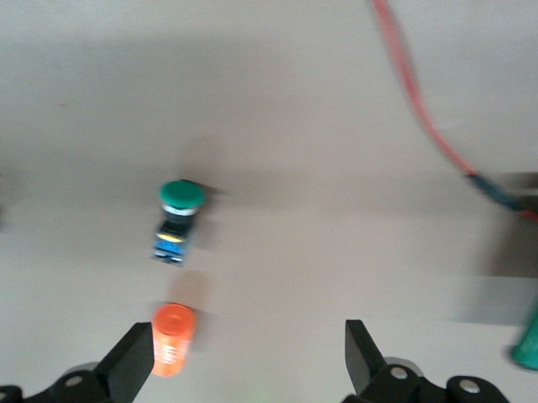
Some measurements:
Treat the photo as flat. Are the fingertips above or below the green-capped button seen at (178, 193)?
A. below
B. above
A. below
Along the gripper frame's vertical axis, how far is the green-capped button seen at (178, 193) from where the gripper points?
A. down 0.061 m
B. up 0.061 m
B. up 0.061 m
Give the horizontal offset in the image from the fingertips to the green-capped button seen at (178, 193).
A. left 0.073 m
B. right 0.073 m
A. left 0.073 m
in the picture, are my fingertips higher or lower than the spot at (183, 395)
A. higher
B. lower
A. higher
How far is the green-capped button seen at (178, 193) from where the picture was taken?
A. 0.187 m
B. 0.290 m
B. 0.290 m
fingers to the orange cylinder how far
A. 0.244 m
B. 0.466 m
A. 0.244 m
